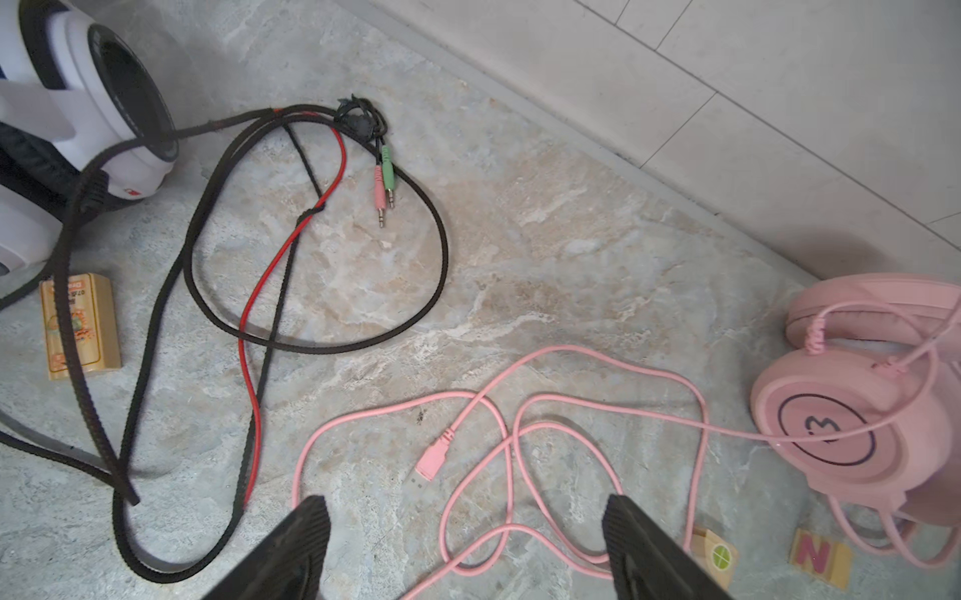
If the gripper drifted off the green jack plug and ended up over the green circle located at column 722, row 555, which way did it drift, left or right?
Right.

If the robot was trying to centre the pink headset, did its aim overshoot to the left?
Yes.

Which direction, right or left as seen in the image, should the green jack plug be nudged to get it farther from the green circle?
Left.

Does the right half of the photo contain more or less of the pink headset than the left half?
More.

